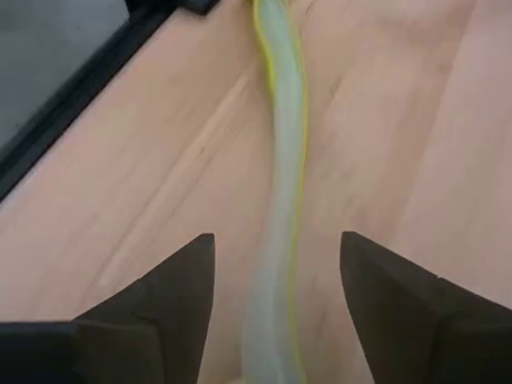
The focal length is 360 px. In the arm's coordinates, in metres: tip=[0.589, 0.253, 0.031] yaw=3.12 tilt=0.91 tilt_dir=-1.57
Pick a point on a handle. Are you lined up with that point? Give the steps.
Handle: pixel (276, 301)
Spot straight below the gripper: (277, 275)
Gap right in the image ≈ 0.000 m
Gap up in the image ≈ -0.009 m
Image right, in the arm's axes = (cos(yaw), sin(yaw)) = (cos(3.12), sin(3.12)) = (-1.000, 0.022)
Image up, in the arm's axes = (-sin(yaw), cos(yaw)) = (-0.022, -1.000)
Move = gap right × image right + gap up × image up = 0.000 × (-1.000, 0.022) + (-0.009) × (-0.022, -1.000) = (0.000, 0.009) m
New position = tip + move = (0.589, 0.253) + (0.000, 0.009) = (0.589, 0.262) m
Length of the move = √(0.000² + 0.009²) = 0.009 m
Lined up (within 0.02 m)? 0.009 < 0.02, so yes
